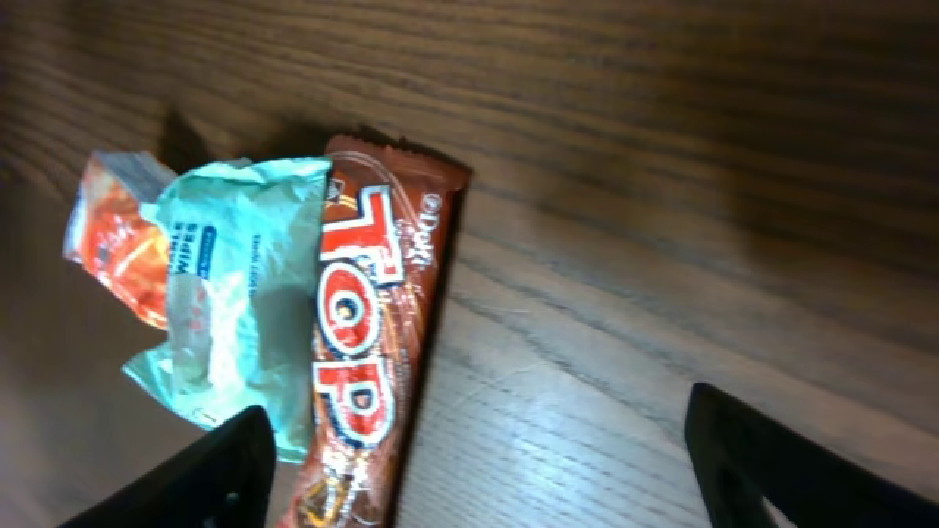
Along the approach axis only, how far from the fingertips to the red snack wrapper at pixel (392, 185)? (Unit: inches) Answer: 3.1 in
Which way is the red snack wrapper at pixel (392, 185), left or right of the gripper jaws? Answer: left
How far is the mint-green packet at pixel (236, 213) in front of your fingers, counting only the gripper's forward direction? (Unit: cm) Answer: 7.9 cm
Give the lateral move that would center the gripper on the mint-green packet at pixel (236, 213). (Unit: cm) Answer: 7.7 cm left
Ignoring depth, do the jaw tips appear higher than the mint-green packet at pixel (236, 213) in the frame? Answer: no
